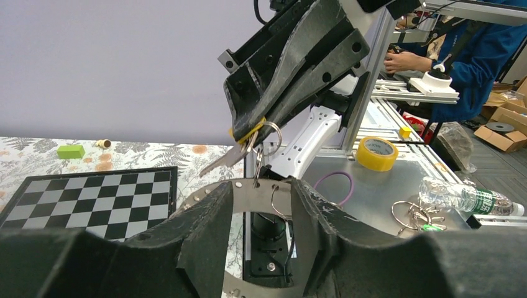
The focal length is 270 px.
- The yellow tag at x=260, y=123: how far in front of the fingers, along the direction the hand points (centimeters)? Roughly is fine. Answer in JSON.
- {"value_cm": 3}
